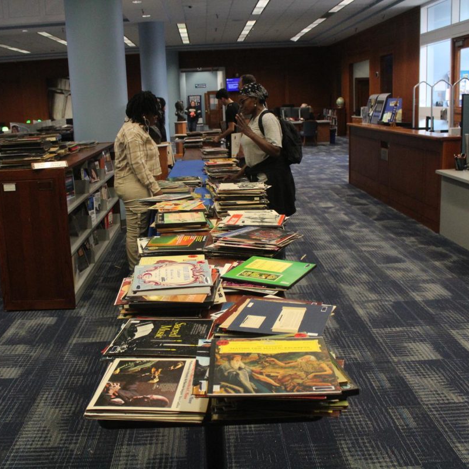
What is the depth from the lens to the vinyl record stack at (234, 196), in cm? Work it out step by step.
Opposite edges: (208, 189), (268, 187)
Real size across the line of sight ≈ 36.5 cm
Apparent size = sqrt((268 - 208)^2 + (189 - 187)^2) = 60 px
Focal length ≈ 560 px
Depth = focal length * real size / apparent size = 560 * 36.5 / 60 = 340.7 cm
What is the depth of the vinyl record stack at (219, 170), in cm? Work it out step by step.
Opposite edges: (203, 170), (240, 167)
Real size across the line of sight ≈ 32.1 cm
Apparent size = sqrt((240 - 203)^2 + (170 - 167)^2) = 37 px
Depth = focal length * real size / apparent size = 560 * 32.1 / 37 = 485.8 cm
